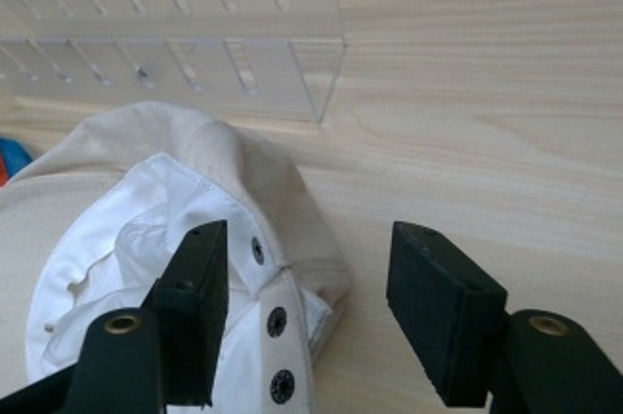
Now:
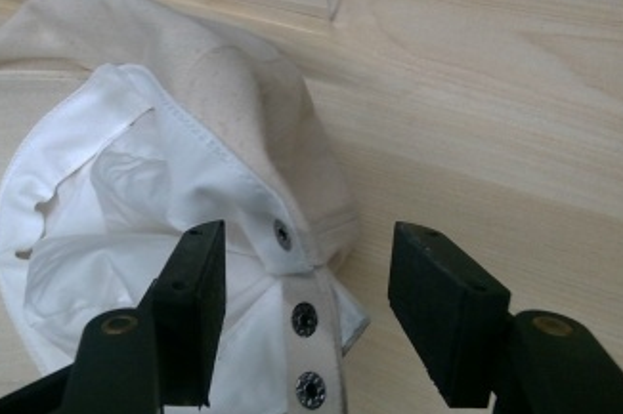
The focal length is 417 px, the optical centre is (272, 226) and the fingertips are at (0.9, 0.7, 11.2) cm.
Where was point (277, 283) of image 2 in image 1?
[257, 302]
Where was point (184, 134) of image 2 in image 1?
[182, 181]
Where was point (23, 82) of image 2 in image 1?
[72, 183]
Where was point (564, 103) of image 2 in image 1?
[524, 166]
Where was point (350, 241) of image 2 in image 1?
[338, 287]
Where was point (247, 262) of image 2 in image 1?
[238, 295]
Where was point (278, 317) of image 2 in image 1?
[256, 330]
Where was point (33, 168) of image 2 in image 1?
[71, 255]
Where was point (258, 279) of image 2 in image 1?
[244, 305]
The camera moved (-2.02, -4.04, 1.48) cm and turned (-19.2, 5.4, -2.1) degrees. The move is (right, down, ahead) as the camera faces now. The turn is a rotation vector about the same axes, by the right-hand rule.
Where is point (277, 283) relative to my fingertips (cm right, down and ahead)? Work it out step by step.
In image 1: (257, 302)
Lens distortion: small
Without the rotation = (257, 302) rotated by (19.2, -5.4, 2.1) degrees = (217, 160)
Shift in y = 160 − 283 = -123 px
Pixels from centre = 160 − 226 = -66 px
Depth = (focal length × move down − pixels from centre × move ahead) / shift = (417 × (-4.04) − (-66) × 1.48) / (-123) = (-1684.68 − (-97.68)) / (-123) = -1587 / (-123) = 12.9 cm
Right of the camera = (x − centre x) × depth / focal length = (277 − 272) × 12.9 / 417 = 0.2 cm
Down from the camera = (y − centre y) × depth / focal length = (283 − 226) × 12.9 / 417 = 1.8 cm
Offset = (right, down, depth) − fingertips = (0.2, 1.8, 12.9) − (0.9, 0.7, 11.2) = (-0.7, 1.1, 1.7) cm
Between the fingers? maybe
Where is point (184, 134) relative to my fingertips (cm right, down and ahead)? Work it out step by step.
In image 1: (182, 181)
Lens distortion: small
Without the rotation = (182, 181) rotated by (19.2, -5.4, 2.1) degrees = (133, 20)
Shift in y = 20 − 134 = -114 px
Pixels from centre = 20 − 226 = -206 px
Depth = (focal length × move down − pixels from centre × move ahead) / shift = (417 × (-4.04) − (-206) × 1.48) / (-114) = (-1684.68 − (-304.88)) / (-114) = -1379.8 / (-114) = 12.1 cm
Right of the camera = (x − centre x) × depth / focal length = (184 − 272) × 12.1 / 417 = -2.6 cm
Down from the camera = (y − centre y) × depth / focal length = (134 − 226) × 12.1 / 417 = -2.7 cm
Offset = (right, down, depth) − fingertips = (-2.6, -2.7, 12.1) − (0.9, 0.7, 11.2) = (-3.5, -3.4, 0.9) cm
Between the fingers? no
